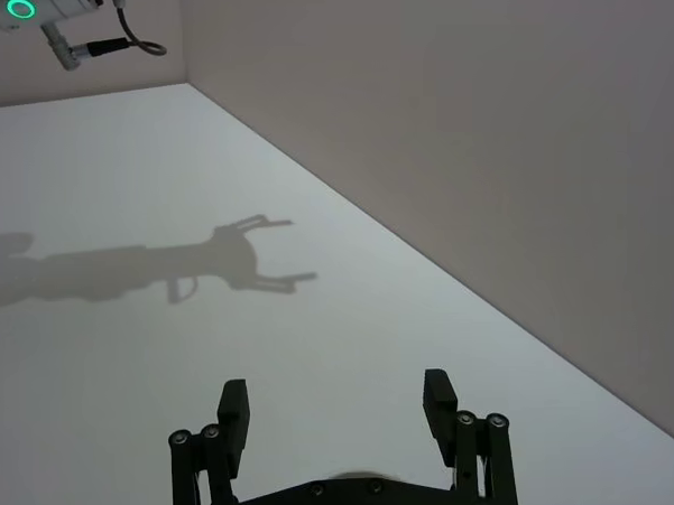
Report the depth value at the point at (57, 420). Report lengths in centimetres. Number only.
34.8

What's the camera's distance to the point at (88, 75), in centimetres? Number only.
74.1

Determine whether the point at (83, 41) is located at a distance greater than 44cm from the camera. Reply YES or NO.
YES

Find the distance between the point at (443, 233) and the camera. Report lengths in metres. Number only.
0.517

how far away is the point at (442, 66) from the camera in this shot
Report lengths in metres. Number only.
0.438

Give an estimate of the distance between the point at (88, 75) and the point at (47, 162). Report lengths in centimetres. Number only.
22.7

